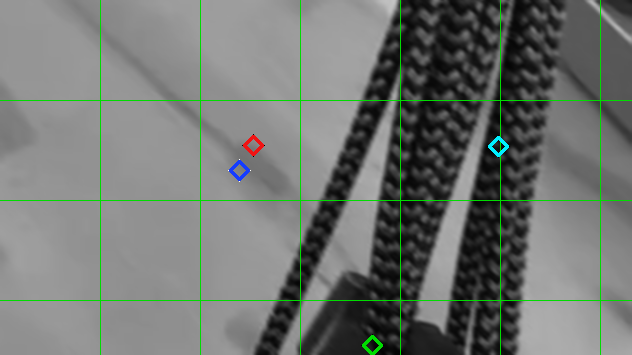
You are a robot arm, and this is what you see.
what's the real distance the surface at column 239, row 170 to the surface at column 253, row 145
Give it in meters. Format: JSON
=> {"value_m": 0.015}
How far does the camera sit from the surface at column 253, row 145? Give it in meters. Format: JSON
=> {"value_m": 0.335}
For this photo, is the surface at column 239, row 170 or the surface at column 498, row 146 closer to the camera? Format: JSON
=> {"value": "surface at column 498, row 146"}
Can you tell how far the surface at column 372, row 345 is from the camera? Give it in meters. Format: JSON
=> {"value_m": 0.099}
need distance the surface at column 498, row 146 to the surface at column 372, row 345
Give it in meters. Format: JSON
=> {"value_m": 0.034}
